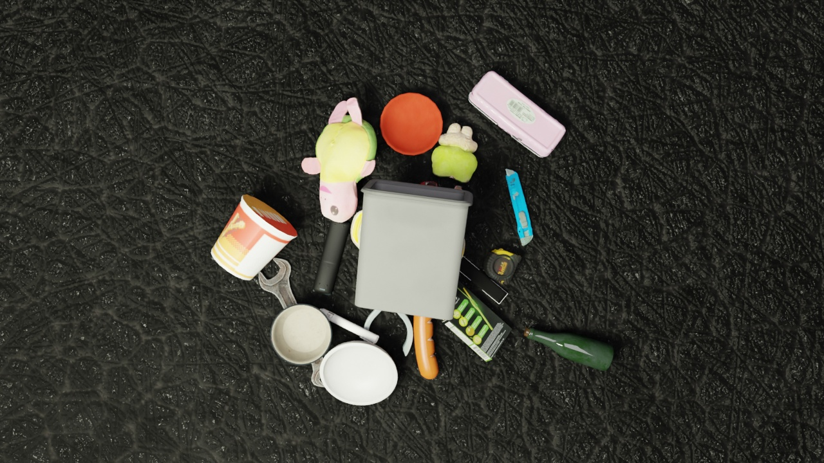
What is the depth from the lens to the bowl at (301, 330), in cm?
113.6
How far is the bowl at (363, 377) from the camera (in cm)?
114.6
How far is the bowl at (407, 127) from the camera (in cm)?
116.8
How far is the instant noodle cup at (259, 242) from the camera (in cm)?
112.1
